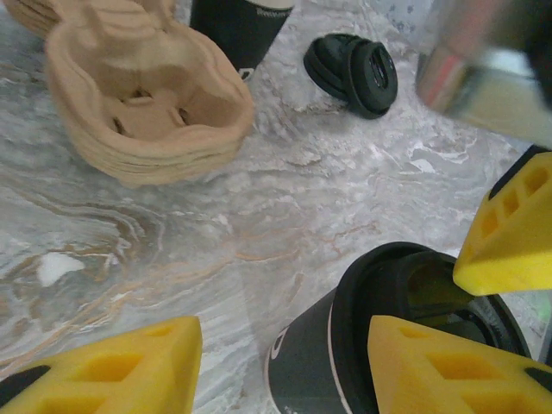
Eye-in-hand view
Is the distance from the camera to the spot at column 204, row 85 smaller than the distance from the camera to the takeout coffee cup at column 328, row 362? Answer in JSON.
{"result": false}
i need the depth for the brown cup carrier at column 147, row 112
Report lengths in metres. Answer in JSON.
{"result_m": 0.231}
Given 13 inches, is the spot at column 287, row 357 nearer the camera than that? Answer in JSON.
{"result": true}
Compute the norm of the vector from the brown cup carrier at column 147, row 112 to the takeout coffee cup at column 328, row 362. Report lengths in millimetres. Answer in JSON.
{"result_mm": 195}
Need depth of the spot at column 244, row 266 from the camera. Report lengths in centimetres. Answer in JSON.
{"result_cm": 23.6}
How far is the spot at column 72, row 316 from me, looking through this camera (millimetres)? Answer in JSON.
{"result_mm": 179}
